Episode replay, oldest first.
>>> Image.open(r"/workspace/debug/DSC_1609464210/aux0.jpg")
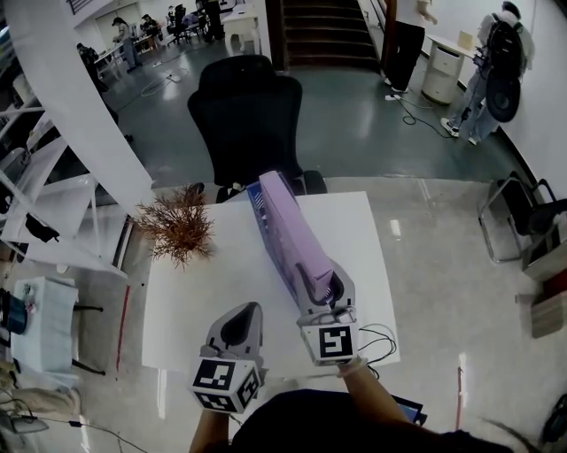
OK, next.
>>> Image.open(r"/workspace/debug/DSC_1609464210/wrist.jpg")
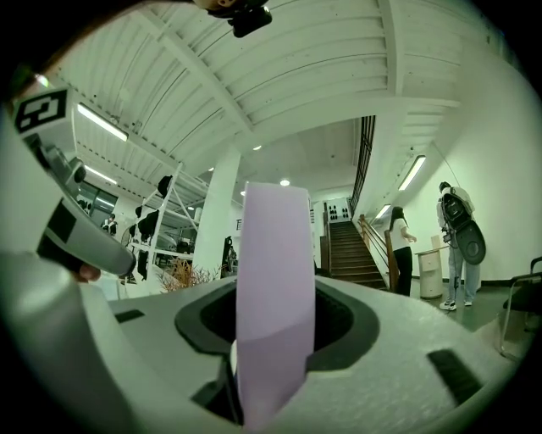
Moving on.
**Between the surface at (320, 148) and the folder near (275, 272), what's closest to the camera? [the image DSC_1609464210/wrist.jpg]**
The folder near (275, 272).

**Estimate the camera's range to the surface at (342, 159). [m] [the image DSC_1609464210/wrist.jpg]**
About 5.77 m.

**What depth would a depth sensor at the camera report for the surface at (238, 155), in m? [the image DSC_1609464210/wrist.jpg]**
About 1.85 m.

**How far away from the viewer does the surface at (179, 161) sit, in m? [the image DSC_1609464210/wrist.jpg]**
About 2.35 m.

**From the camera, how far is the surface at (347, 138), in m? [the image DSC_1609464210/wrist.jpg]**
About 4.71 m.

